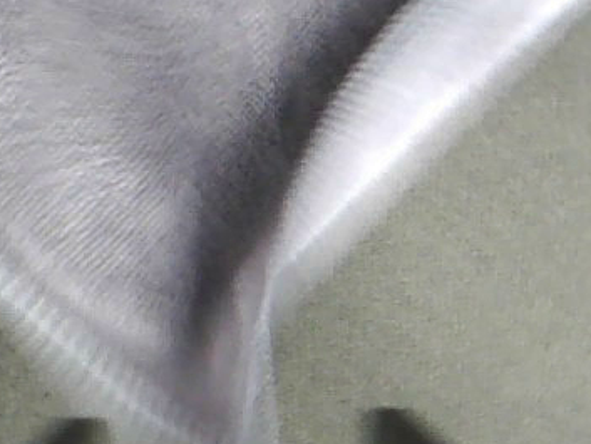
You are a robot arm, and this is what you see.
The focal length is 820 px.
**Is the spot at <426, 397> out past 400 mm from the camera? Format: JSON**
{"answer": false}

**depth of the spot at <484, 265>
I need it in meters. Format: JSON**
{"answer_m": 0.197}

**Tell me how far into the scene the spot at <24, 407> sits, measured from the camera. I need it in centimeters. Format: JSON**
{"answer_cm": 18.7}

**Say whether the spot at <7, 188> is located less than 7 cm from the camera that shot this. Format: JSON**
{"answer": false}

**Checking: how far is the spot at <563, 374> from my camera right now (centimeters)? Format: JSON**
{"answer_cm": 22.0}

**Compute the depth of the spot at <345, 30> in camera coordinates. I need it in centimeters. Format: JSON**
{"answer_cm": 16.2}

